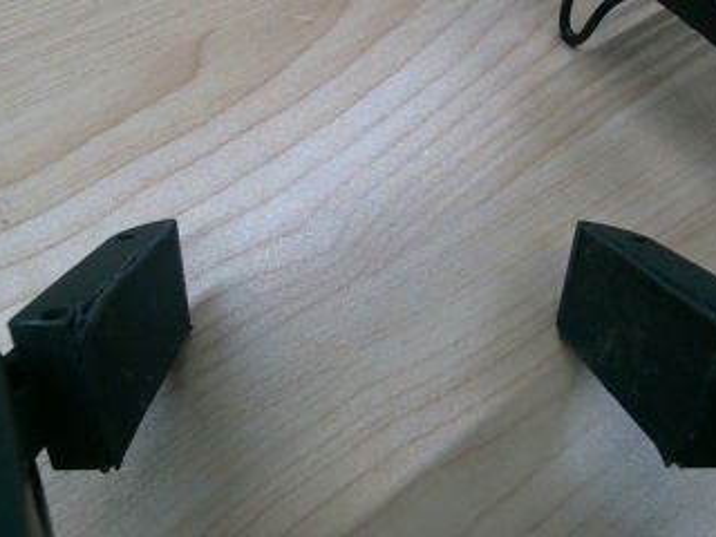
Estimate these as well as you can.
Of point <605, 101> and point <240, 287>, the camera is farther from point <605, 101>.
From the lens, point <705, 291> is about three inches away.
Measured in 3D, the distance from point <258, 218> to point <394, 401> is two inches.
